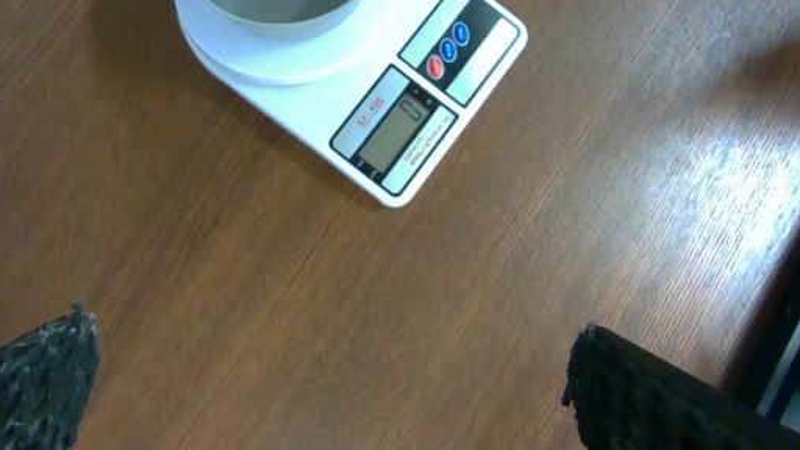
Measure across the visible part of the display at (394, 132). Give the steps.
True size: about 5.2 cm
Edges: (370, 165), (418, 101)
Size in the image = sqrt((418 - 370)^2 + (165 - 101)^2) = 80 px
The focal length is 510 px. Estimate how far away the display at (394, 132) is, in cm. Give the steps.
Distance from the camera = focal length * true size / size in the image = 510 * 5.2 / 80 = 33.1 cm
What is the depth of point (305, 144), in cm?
34.0
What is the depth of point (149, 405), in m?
0.31
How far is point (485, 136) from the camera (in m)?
0.34
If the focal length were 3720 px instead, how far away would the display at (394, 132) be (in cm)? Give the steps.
Distance from the camera = focal length * true size / size in the image = 3720 * 5.2 / 80 = 241.8 cm
